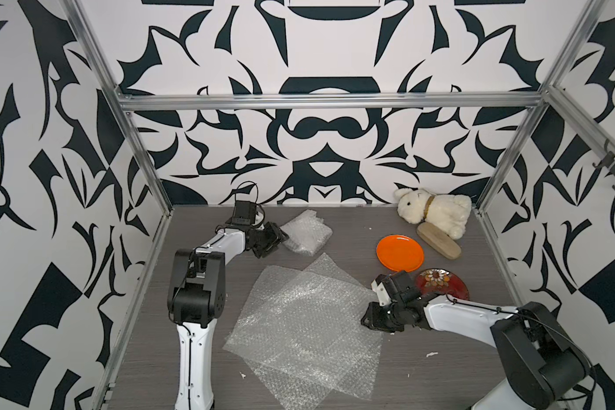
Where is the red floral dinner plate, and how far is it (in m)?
(432, 280), 1.030 m
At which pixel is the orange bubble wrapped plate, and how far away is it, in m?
(400, 253), 1.088 m
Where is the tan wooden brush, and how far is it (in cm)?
(440, 241), 109.2 cm
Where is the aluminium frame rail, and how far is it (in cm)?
(391, 96), 96.3 cm
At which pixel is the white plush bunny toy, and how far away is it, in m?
(449, 213), 1.093 m
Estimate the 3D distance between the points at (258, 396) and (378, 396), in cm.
29.8
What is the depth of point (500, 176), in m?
1.141
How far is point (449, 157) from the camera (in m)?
1.125
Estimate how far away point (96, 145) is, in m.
0.879
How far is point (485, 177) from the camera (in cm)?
118.0
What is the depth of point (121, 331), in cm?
97.7
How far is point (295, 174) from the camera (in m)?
1.166
